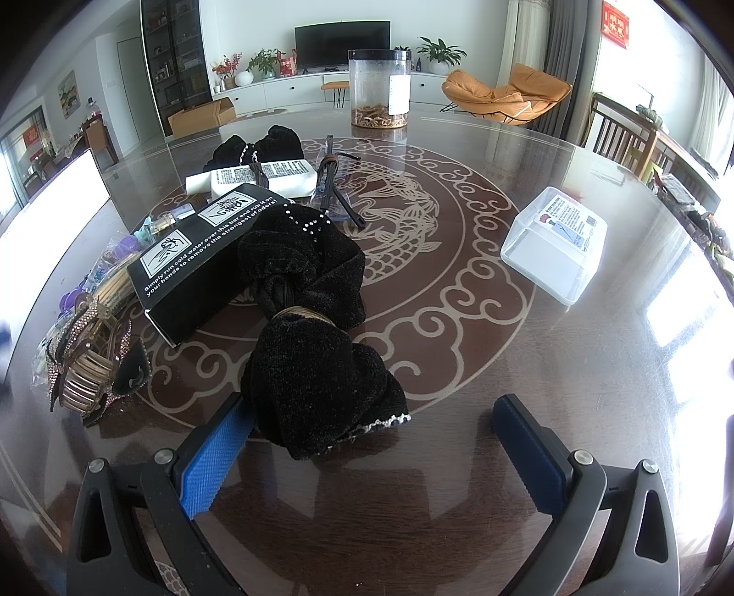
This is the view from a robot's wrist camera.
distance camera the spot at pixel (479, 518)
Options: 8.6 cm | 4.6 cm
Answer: 8.6 cm
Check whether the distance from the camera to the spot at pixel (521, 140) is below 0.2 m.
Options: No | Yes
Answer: No
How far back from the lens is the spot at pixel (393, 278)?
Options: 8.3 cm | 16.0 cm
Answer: 16.0 cm
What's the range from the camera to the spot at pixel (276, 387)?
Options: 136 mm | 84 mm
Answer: 84 mm
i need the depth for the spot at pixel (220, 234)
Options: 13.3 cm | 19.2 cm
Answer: 13.3 cm
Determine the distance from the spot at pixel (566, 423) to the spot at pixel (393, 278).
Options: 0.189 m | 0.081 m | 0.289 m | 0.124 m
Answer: 0.124 m
